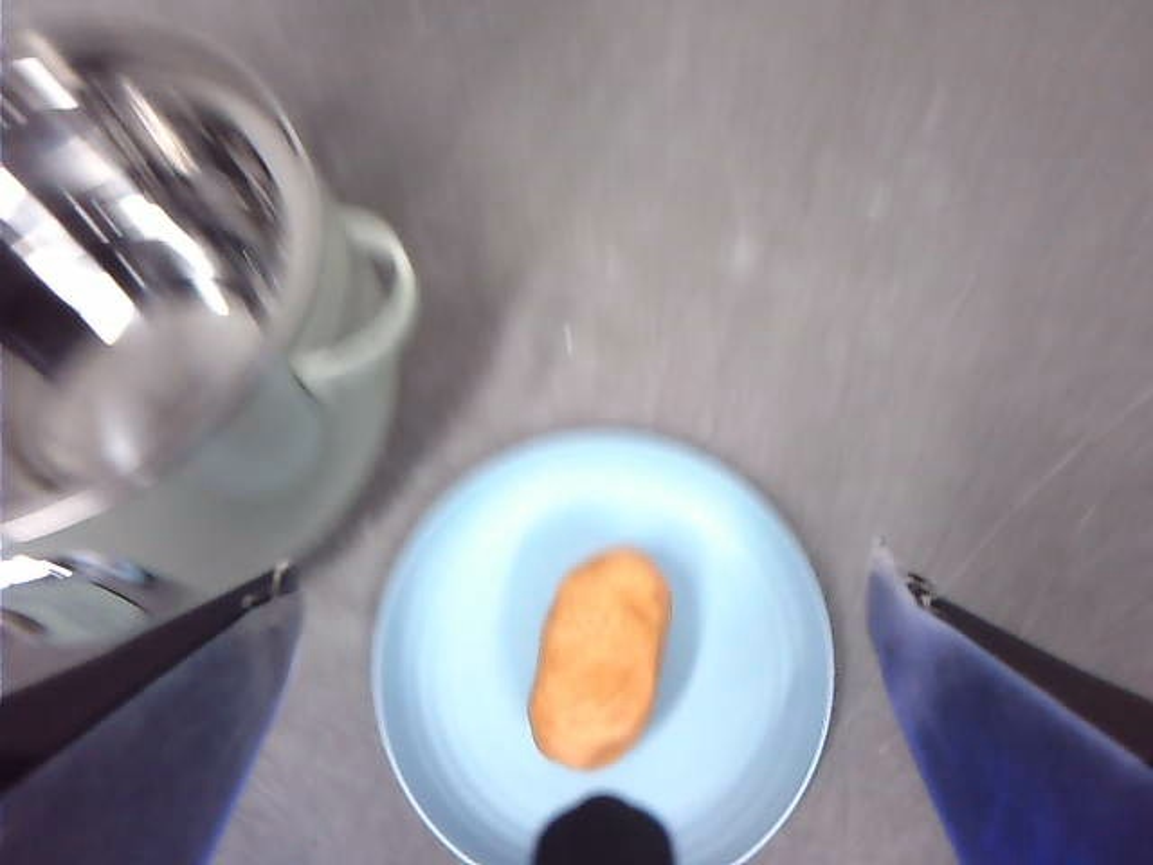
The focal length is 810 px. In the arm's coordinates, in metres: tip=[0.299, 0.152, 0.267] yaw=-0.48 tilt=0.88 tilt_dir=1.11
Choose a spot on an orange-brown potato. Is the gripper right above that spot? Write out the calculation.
Orange-brown potato: pixel (602, 640)
Spot straight below the gripper: (593, 760)
Gap right in the picture ≈ 0.004 m
Gap up in the picture ≈ 0.042 m
Picture right, in the arm's axes = (cos(yaw), sin(yaw)) = (cos(-0.48), sin(-0.48)) = (0.887, -0.462)
Picture up, in the arm's axes = (-sin(yaw), cos(yaw)) = (0.462, 0.887)
Move = gap right * picture right + gap up * picture up = 0.004 * (0.887, -0.462) + 0.042 * (0.462, 0.887) = (0.023, 0.035) m
New position = tip + move = (0.299, 0.152) + (0.023, 0.035) = (0.322, 0.187) m
Distance to move = sqrt(0.023^2 + 0.035^2) = 0.042 m
Lined up (within 0.02 m)? 0.042 >= 0.02, so no
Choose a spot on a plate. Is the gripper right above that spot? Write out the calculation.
Plate: pixel (723, 764)
Spot straight below the gripper: (593, 760)
Gap right in the picture ≈ 0.057 m
Gap up in the picture ≈ 0.004 m
Picture right, in the arm's axes = (cos(yaw), sin(yaw)) = (cos(-0.48), sin(-0.48)) = (0.887, -0.462)
Picture up, in the arm's axes = (-sin(yaw), cos(yaw)) = (0.462, 0.887)
Move = gap right * picture right + gap up * picture up = 0.057 * (0.887, -0.462) + 0.004 * (0.462, 0.887) = (0.052, -0.023) m
New position = tip + move = (0.299, 0.152) + (0.052, -0.023) = (0.351, 0.129) m
Distance to move = sqrt(0.052^2 + (-0.023)^2) = 0.057 m
Lined up (within 0.02 m)? 0.057 >= 0.02, so no
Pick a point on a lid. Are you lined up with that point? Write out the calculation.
Lid: pixel (163, 211)
Spot straight below the gripper: (593, 760)
Gap right in the picture ≈ -0.215 m
Gap up in the picture ≈ 0.248 m
Picture right, in the arm's axes = (cos(yaw), sin(yaw)) = (cos(-0.48), sin(-0.48)) = (0.887, -0.462)
Picture up, in the arm's axes = (-sin(yaw), cos(yaw)) = (0.462, 0.887)
Move = gap right * picture right + gap up * picture up = -0.215 * (0.887, -0.462) + 0.248 * (0.462, 0.887) = (-0.076, 0.319) m
New position = tip + move = (0.299, 0.152) + (-0.076, 0.319) = (0.223, 0.471) m
Distance to move = sqrt((-0.076)^2 + 0.319^2) = 0.328 m
Lined up (within 0.02 m)? 0.328 >= 0.02, so no
